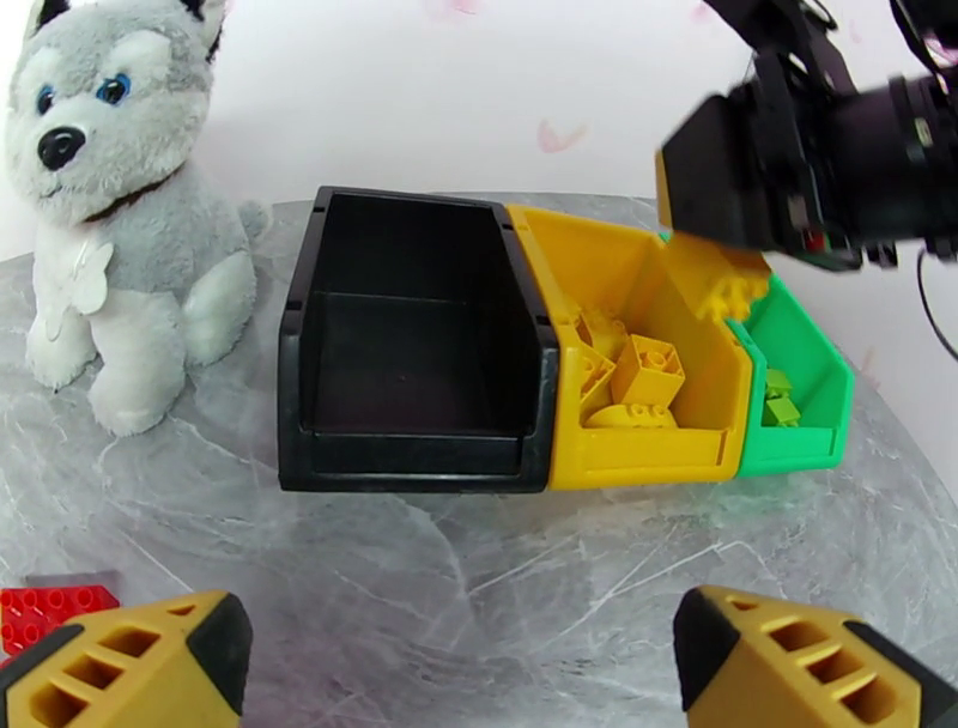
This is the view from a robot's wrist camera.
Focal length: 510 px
Give the straight-line distance between the black bin near (x=420, y=347) and the tool tip. Measure in centimeters. Leave out the unit.
Answer: 23.5
Which direction, left or right, aligns the end effector with the plush husky near (x=144, y=279)?
Answer: left
up or down, gripper frame, gripper line to the plush husky near (x=144, y=279), how far
Measure in centimeters. Leave out the unit. Use signs: + is up.
Answer: 3.5
Estimate how far from the lens the plush husky near (x=144, y=279) is. Measure in centimeters. Leave out the unit.
Answer: 19.2
